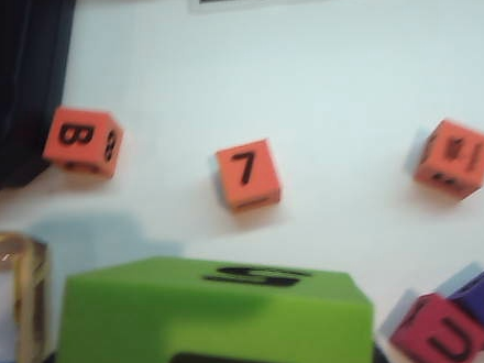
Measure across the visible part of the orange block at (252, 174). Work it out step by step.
Actual size ≈ 4.9 cm
Edge pixels: (223, 182), (275, 169)
Apparent size = √((275 - 223)² + (182 - 169)²) = 54 px
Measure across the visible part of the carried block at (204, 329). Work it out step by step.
Actual size ≈ 4.8 cm
Edge pixels: (61, 329), (371, 329)
Apparent size = 371 - 61 = 310 px
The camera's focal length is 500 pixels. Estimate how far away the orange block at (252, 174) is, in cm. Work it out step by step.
Distance = focal length · actual size / apparent size = 500 · 4.9 / 54 = 45.4 cm
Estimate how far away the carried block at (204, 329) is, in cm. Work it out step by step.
Distance = focal length · actual size / apparent size = 500 · 4.8 / 310 = 7.7 cm
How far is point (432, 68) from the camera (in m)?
0.544
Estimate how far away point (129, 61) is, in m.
0.553
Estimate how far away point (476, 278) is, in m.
0.447
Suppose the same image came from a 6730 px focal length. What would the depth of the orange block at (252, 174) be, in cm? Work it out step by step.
Distance = focal length · actual size / apparent size = 6730 · 4.9 / 54 = 610.7 cm
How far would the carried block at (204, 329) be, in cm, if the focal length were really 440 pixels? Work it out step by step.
Distance = focal length · actual size / apparent size = 440 · 4.8 / 310 = 6.8 cm
